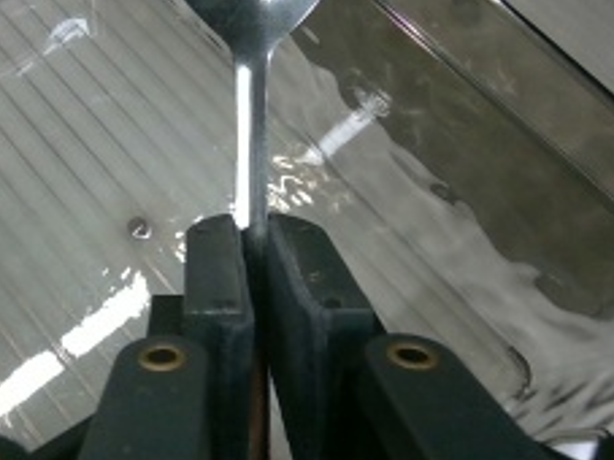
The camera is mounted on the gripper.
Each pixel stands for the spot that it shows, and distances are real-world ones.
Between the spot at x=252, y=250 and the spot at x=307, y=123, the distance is 148 millimeters.
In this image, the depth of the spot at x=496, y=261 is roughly 199 millimeters.
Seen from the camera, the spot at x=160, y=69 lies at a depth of 229 millimeters.
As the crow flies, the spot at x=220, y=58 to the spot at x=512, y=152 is 125 millimeters.
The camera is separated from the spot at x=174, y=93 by 226 millimeters.
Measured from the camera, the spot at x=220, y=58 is 239 millimeters away.
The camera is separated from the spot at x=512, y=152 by 167 millimeters.
